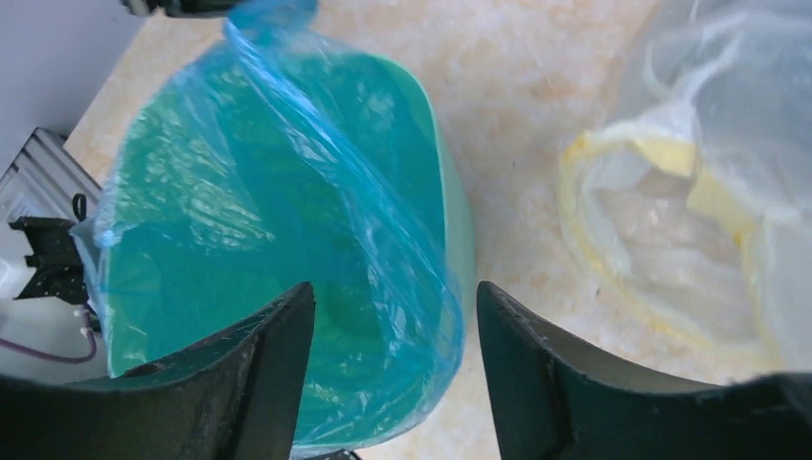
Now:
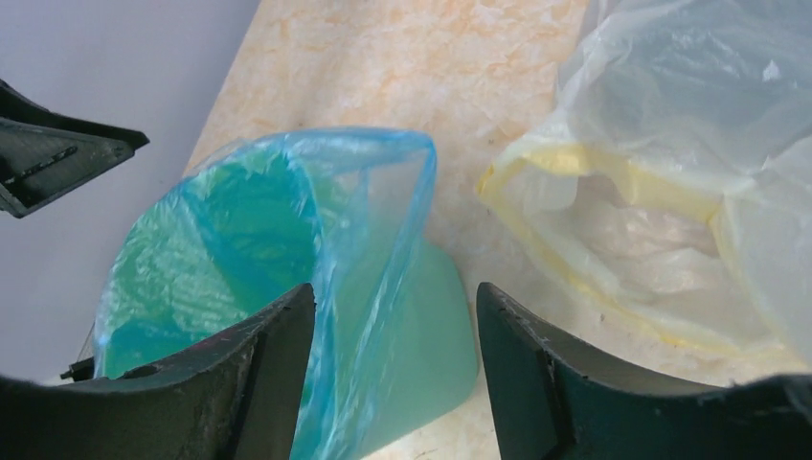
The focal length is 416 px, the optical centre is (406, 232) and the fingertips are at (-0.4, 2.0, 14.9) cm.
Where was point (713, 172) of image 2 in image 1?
[769, 196]
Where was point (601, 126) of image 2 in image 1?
[701, 126]
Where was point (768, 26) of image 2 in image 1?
out of view
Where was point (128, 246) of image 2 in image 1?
[138, 137]
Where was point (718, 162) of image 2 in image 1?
[780, 189]
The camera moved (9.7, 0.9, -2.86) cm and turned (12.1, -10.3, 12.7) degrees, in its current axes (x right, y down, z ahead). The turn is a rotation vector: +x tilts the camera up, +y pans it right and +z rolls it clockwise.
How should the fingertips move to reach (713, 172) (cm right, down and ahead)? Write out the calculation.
Match in image 1: (769, 196)
Lens distortion: small
Corrected for the turn = (769, 196) rotated by (-12.1, 10.3, -12.7) degrees = (906, 182)
Shift in x = 906 - 713 = 193 px
Pixels from centre = 906 - 406 = 500 px
Depth = (focal length * move right - pixels from centre * move ahead) / shift = (416 * 9.7 - 500 * (-2.86)) / 193 = (4035.2 - (-1430)) / 193 = 5465.2 / 193 = 28.3 cm
Right of the camera: about 21.3 cm
Down from the camera: about -4.1 cm
Offset = (right, down, depth) - fingertips = (21.3, -4.1, 28.3) - (-0.4, 2.0, 14.9) = (21.7, -6.1, 13.4) cm
Would the fingertips close on that exact spot? no
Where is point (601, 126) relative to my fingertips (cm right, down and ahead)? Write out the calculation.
Match in image 1: (701, 126)
Lens distortion: small
Corrected for the turn = (701, 126) rotated by (-12.1, 10.3, -12.7) degrees = (785, 130)
Shift in x = 785 - 601 = 184 px
Pixels from centre = 785 - 406 = 379 px
Depth = (focal length * move right - pixels from centre * move ahead) / shift = (416 * 9.7 - 379 * (-2.86)) / 184 = (4035.2 - (-1083.94)) / 184 = 5119.14 / 184 = 27.8 cm
Right of the camera: about 13.2 cm
Down from the camera: about -7.2 cm
Offset = (right, down, depth) - fingertips = (13.2, -7.2, 27.8) - (-0.4, 2.0, 14.9) = (13.6, -9.2, 12.9) cm
Would the fingertips close on that exact spot? no
